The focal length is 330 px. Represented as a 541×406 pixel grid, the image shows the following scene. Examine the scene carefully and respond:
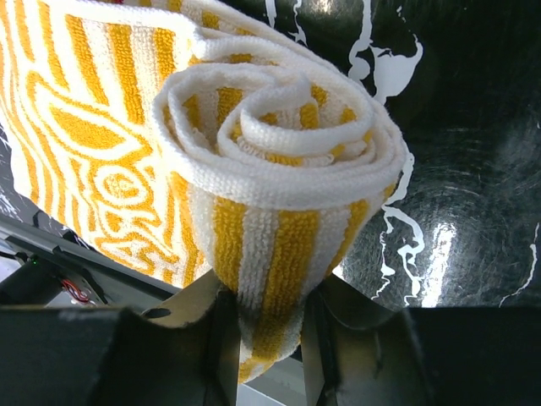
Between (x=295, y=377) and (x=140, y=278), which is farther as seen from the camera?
(x=140, y=278)

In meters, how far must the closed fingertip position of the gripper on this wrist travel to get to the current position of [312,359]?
0.068

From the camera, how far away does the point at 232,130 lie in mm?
81

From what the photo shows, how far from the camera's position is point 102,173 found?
184 mm

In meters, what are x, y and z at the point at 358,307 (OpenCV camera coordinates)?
(0.020, 0.023, 0.077)

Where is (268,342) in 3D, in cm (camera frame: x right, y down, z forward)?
(-0.2, 4.8, 11.7)

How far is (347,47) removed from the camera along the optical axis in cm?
11.1

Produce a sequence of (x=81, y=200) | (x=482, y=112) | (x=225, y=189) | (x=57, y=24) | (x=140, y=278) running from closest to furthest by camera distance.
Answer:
(x=225, y=189) < (x=482, y=112) < (x=57, y=24) < (x=81, y=200) < (x=140, y=278)

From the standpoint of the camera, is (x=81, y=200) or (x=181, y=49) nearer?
(x=181, y=49)

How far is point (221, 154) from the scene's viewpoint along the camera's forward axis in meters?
0.080

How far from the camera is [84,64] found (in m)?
0.133

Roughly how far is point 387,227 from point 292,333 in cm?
6.7

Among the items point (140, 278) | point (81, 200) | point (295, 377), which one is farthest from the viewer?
point (140, 278)

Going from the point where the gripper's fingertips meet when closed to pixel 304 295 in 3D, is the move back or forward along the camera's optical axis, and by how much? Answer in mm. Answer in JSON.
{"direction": "back", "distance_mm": 54}

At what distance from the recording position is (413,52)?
0.103m

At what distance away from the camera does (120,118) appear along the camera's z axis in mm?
150

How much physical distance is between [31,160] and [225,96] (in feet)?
0.558

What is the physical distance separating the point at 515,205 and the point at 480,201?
1.1 centimetres

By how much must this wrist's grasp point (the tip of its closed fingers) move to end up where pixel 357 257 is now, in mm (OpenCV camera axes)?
(45, 7, 23)

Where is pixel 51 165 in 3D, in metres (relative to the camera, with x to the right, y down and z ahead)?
(-0.132, -0.024, 0.194)

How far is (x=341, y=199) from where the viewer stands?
0.248 feet

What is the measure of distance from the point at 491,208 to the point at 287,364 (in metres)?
0.237

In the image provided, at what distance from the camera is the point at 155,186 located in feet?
0.581

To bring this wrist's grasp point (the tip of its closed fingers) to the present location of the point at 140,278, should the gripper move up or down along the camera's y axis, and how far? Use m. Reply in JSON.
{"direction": "down", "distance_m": 0.062}

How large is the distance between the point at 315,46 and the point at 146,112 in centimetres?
7.6

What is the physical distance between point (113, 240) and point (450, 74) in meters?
0.213
